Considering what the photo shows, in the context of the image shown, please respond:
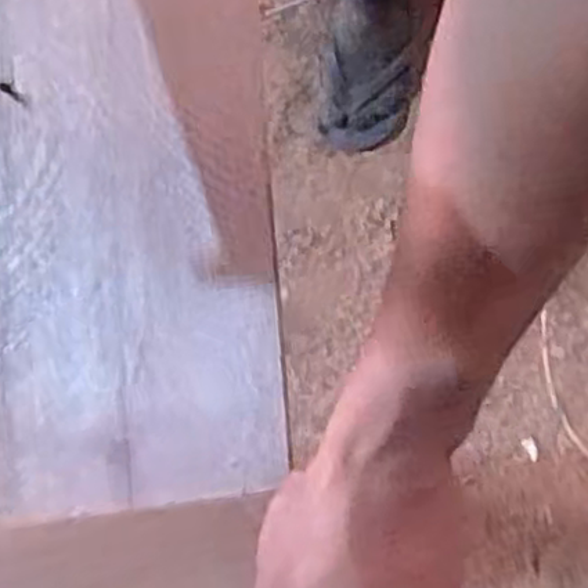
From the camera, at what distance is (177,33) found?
0.465 meters

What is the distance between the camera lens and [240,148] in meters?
0.463

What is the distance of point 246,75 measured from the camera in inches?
18.25

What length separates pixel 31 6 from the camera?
0.477 metres

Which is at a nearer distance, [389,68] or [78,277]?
[78,277]

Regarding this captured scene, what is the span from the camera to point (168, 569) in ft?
1.493

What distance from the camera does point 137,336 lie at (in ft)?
1.520

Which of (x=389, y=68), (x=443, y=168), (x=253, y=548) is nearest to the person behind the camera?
(x=443, y=168)

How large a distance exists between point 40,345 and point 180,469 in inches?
3.54

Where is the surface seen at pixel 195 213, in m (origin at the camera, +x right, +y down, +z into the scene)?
(-0.047, -0.040, 0.465)

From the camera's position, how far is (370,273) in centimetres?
122.9

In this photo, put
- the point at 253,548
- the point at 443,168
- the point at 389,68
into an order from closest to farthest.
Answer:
the point at 443,168
the point at 253,548
the point at 389,68

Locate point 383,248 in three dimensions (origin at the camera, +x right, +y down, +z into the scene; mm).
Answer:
(120, -62, 1235)

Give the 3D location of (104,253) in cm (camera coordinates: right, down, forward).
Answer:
(-8.9, -2.1, 46.8)

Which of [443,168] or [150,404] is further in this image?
[150,404]

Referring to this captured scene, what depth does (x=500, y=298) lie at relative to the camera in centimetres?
34.9

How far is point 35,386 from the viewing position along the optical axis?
47.2 centimetres

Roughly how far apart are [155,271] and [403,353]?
14.8 centimetres

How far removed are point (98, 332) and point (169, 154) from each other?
0.296ft

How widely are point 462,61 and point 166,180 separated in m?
0.189

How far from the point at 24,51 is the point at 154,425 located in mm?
195

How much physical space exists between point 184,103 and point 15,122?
8.3 cm
